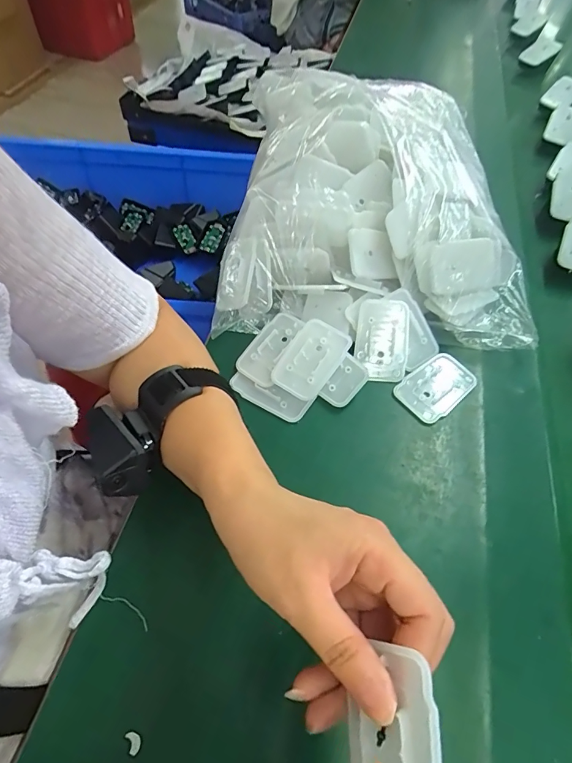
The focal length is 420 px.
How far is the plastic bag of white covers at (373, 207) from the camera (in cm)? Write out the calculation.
Edge pixels: (210, 332), (537, 334)
True span ~ 33.1 cm
Apparent span = sqrt((537 - 210)**2 + (334 - 332)**2) = 327 px
Distance from the camera = focal length * true span / apparent span = 420 * 33.1 / 327 = 42.5 cm
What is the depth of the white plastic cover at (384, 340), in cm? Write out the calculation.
Edge pixels: (385, 298), (377, 381)
True span ~ 7.2 cm
Apparent span = sqrt((385 - 377)**2 + (381 - 298)**2) = 83 px
Distance from the camera = focal length * true span / apparent span = 420 * 7.2 / 83 = 36.4 cm
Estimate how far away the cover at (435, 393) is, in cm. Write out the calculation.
Edge pixels: (459, 362), (410, 411)
True span ~ 5.9 cm
Apparent span = sqrt((459 - 410)**2 + (411 - 362)**2) = 69 px
Distance from the camera = focal length * true span / apparent span = 420 * 5.9 / 69 = 35.9 cm
